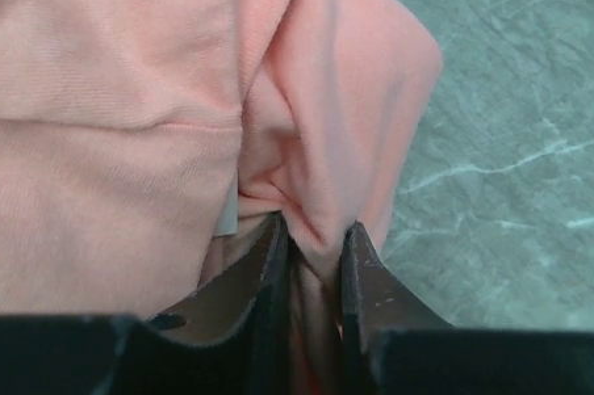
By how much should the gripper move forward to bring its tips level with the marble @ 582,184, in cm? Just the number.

10.5

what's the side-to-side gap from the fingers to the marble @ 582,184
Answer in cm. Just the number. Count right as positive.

14.6

